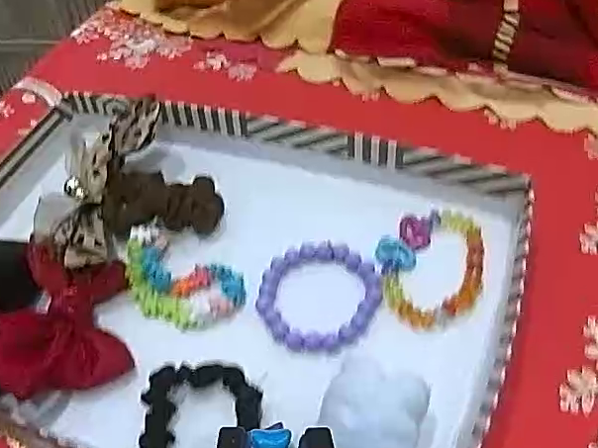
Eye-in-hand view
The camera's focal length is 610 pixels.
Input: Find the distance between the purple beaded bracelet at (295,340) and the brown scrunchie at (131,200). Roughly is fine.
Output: 0.14 meters
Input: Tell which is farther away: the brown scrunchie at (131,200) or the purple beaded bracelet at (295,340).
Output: the brown scrunchie
